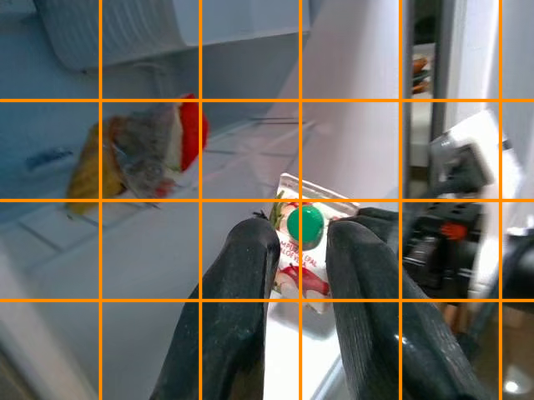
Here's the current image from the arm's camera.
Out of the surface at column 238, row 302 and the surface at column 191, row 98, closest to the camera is the surface at column 238, row 302.
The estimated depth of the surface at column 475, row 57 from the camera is 12.4 inches.
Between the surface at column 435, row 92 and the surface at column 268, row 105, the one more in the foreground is the surface at column 435, row 92.
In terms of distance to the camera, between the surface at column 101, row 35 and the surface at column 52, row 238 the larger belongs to the surface at column 101, row 35.
